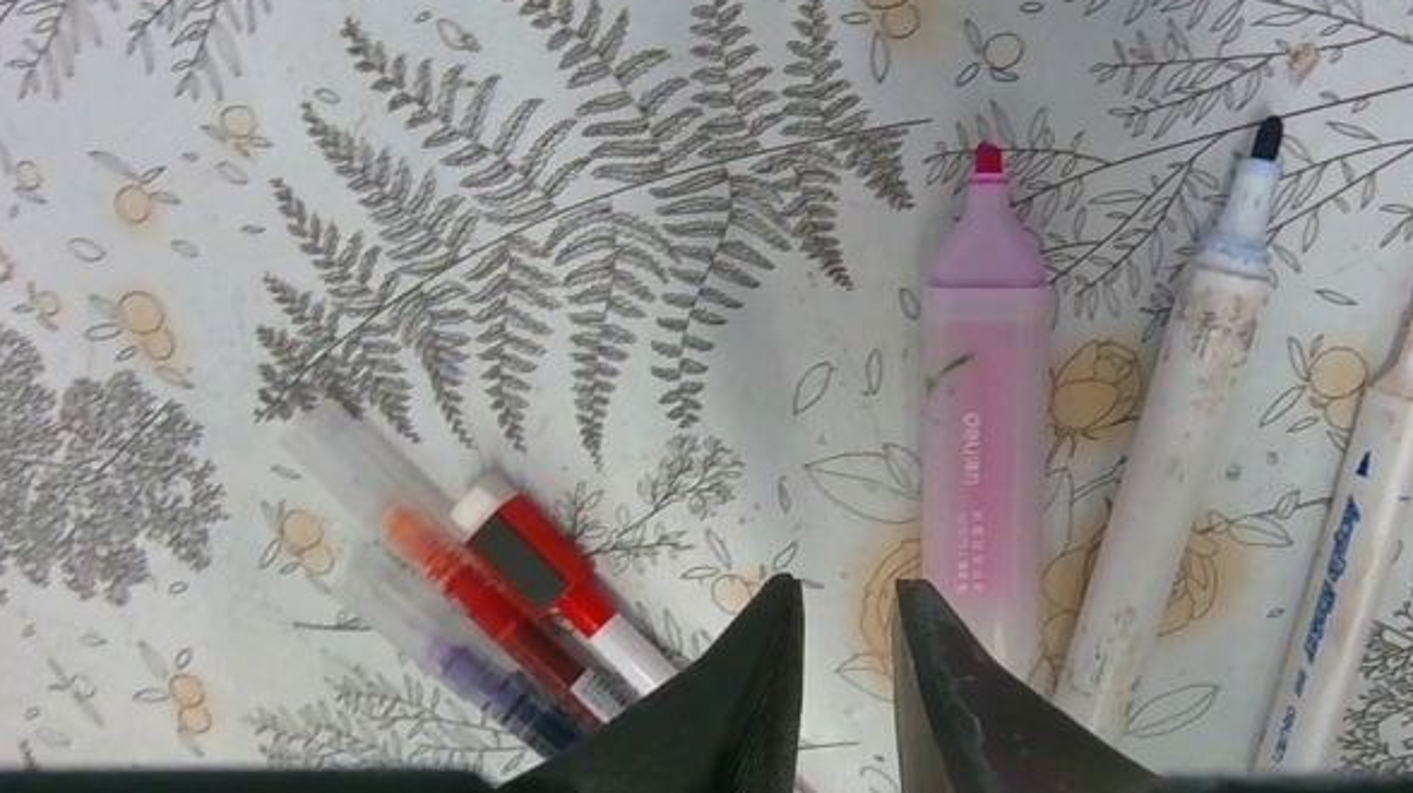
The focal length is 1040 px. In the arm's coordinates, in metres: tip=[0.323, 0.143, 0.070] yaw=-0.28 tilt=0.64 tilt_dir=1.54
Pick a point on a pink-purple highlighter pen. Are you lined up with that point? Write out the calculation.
Pink-purple highlighter pen: at (988, 301)
Going straight down, the gripper lands at: (910, 483)
Error right in the picture ≈ 0.016 m
Error up in the picture ≈ 0.038 m
Picture right, in the arm's axes = (cos(yaw), sin(yaw)) = (cos(-0.28), sin(-0.28)) = (0.961, -0.276)
Picture up, in the arm's axes = (-sin(yaw), cos(yaw)) = (0.276, 0.961)
Move = error right * picture right + error up * picture up = 0.016 * (0.961, -0.276) + 0.038 * (0.276, 0.961) = (0.026, 0.032) m
Target = tip + move = (0.323, 0.143) + (0.026, 0.032) = (0.349, 0.175) m
Distance to move = sqrt(0.026^2 + 0.032^2) = 0.041 m
Lined up (within 0.02 m)? 0.041 >= 0.02, so no
